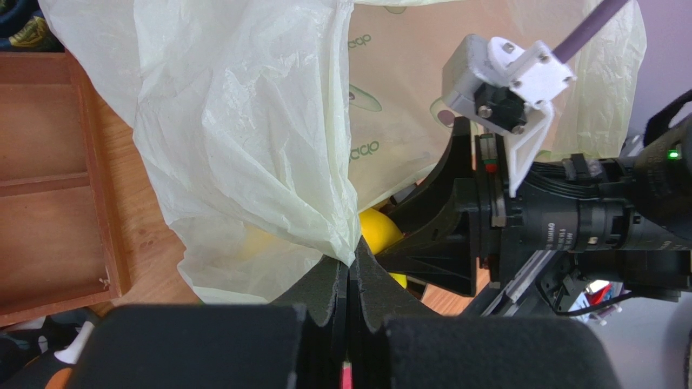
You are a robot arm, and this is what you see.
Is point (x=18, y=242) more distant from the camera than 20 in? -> no
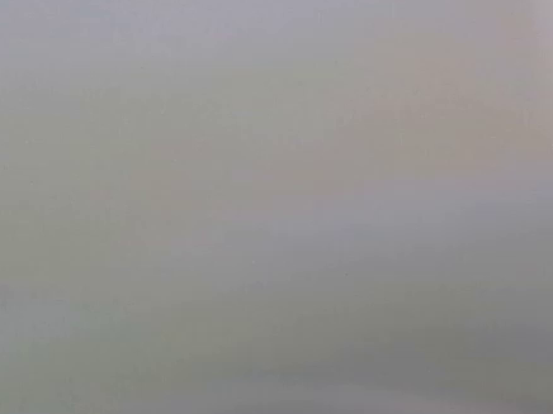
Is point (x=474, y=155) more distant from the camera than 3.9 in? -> yes
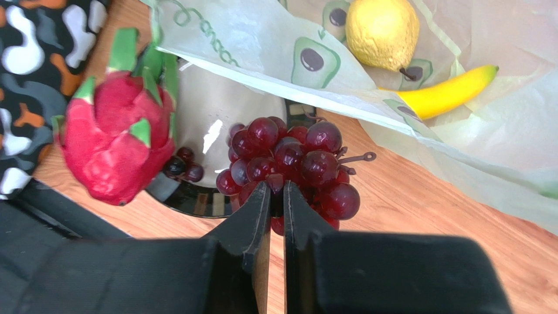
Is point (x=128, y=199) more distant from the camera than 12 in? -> no
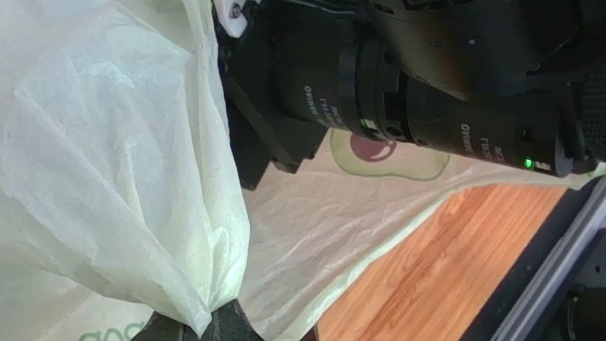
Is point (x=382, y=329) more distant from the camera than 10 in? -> yes
